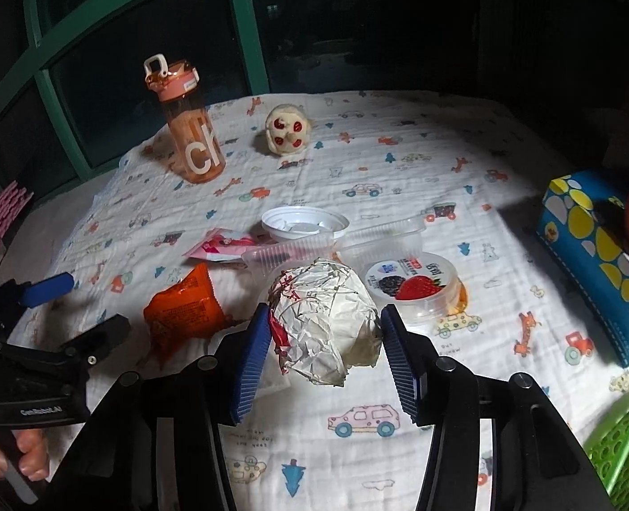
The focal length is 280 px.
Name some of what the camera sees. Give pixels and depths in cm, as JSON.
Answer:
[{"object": "crumpled wrapper ball", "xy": [324, 318], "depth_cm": 11.7}]

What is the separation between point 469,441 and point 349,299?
0.085 metres

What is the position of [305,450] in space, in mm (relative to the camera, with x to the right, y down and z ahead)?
(-9, 149, 172)

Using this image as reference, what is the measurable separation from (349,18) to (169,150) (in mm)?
526

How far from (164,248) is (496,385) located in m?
0.392

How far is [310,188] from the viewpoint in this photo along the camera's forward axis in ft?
1.256

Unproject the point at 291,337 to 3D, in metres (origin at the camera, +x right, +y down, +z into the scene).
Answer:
(-0.010, 0.036, 0.117)

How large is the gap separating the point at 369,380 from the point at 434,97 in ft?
2.085

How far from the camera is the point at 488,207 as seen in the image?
12.06 inches

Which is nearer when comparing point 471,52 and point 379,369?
point 379,369

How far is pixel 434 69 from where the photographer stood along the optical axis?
0.532 metres

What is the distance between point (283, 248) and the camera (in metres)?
0.247

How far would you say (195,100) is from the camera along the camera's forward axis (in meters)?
0.351

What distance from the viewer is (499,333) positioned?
0.667 feet

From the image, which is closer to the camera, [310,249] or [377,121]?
[310,249]

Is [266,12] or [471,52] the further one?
[471,52]

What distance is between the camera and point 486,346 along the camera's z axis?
199mm

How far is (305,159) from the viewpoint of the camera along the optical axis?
1.427ft
